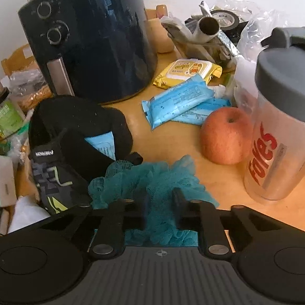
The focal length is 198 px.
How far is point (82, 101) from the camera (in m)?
0.289
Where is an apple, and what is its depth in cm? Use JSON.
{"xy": [226, 136], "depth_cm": 22.8}
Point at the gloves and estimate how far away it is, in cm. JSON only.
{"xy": [59, 173], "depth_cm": 21.4}
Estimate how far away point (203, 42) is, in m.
0.321
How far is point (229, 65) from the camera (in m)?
0.371
